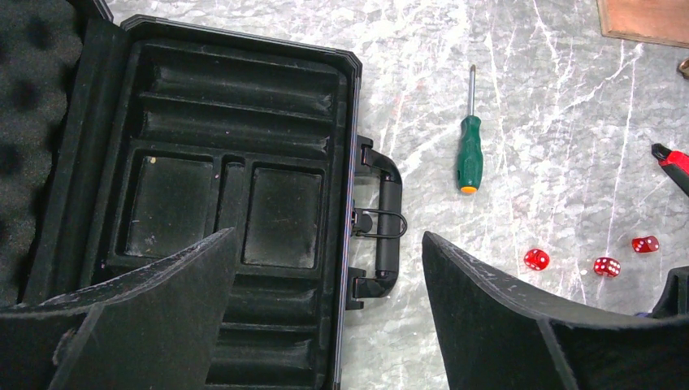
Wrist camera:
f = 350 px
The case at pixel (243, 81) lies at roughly 348mm from the camera.
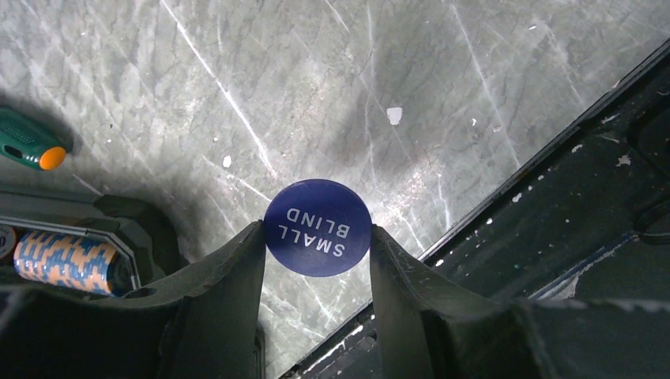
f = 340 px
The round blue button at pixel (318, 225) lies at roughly 139mm from the camera.
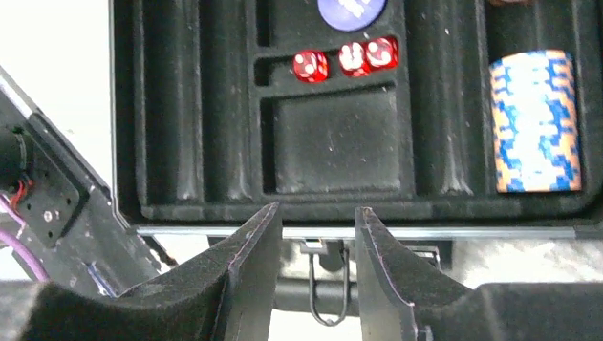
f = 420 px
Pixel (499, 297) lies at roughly 32mm from the camera.
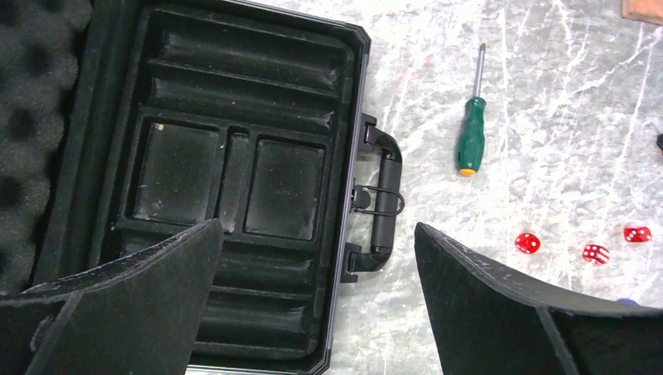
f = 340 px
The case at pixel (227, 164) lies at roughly 323mm from the camera.
